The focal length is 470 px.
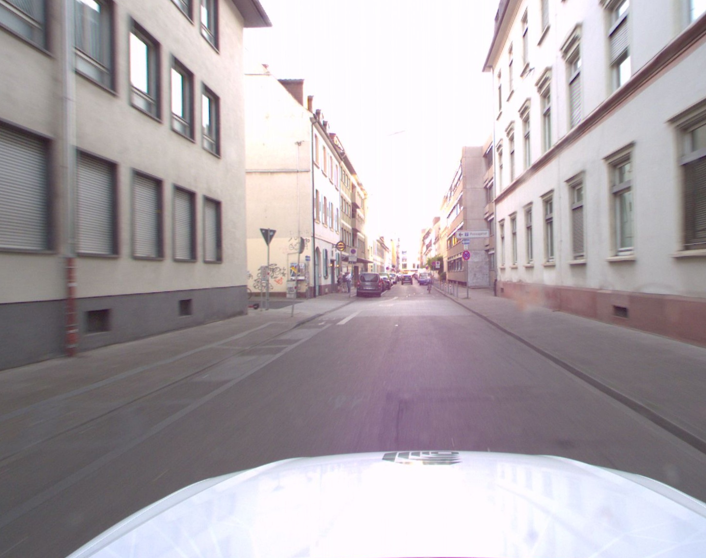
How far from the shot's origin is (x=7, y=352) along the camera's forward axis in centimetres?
811

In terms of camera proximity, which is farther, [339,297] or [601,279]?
[339,297]

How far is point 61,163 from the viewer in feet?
30.4

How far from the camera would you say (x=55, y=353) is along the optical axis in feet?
29.6

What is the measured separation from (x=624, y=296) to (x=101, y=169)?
12.1 m

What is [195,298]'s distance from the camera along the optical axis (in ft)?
47.5

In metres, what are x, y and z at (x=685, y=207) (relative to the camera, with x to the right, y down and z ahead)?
(6.45, -1.37, 8.26)

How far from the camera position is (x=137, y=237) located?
39.0 feet

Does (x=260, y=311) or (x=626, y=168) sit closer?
(x=626, y=168)

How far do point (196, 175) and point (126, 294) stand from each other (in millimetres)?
4788

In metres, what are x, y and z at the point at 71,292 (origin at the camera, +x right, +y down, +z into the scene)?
(-5.03, 0.24, 9.29)

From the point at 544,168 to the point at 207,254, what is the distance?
41.2 ft

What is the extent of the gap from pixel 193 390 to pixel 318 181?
2666cm

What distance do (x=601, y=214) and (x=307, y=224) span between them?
2075 centimetres

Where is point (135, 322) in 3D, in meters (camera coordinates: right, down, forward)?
(-4.87, 0.97, 11.48)

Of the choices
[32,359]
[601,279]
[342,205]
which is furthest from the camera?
[342,205]

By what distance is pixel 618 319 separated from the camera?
1097 cm

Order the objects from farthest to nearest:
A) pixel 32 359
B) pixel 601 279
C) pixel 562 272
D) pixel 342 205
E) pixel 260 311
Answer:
pixel 342 205 → pixel 260 311 → pixel 562 272 → pixel 601 279 → pixel 32 359

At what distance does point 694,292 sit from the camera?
25.9 feet

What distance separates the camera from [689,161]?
317 inches

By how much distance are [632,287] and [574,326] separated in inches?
66.6

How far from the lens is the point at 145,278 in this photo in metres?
11.9
